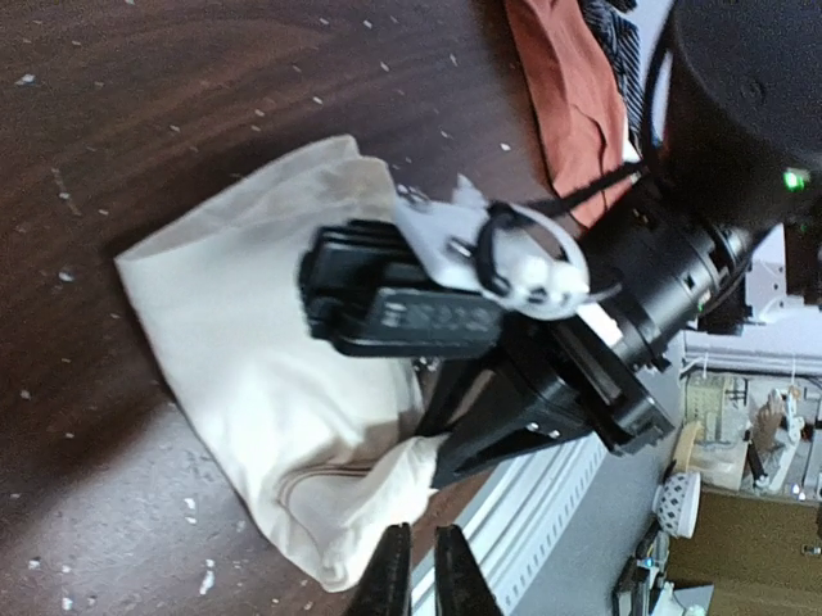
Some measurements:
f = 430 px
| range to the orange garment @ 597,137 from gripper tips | 402 mm |
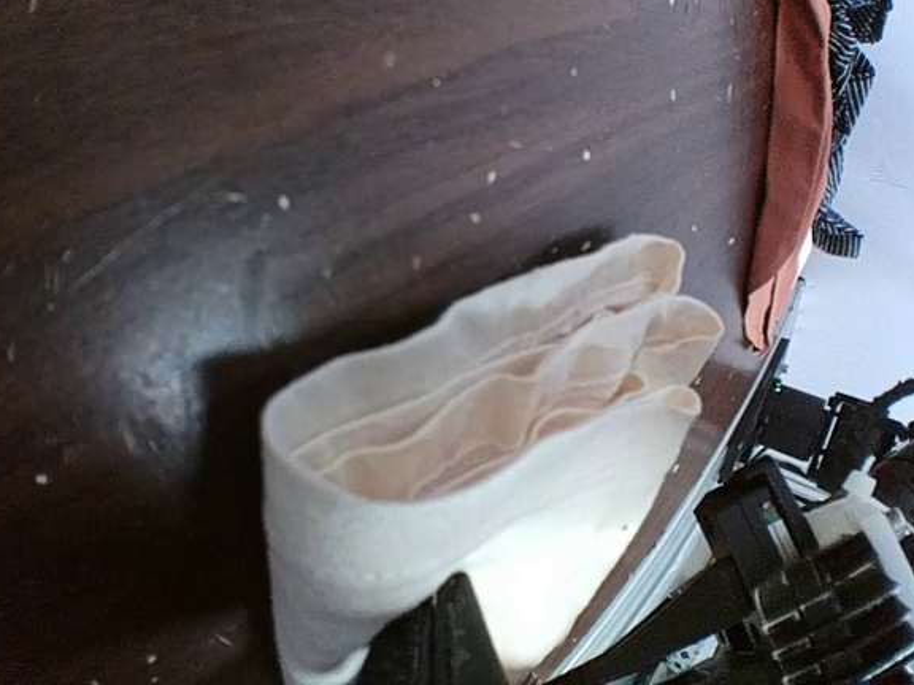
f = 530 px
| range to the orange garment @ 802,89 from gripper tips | 270 mm |
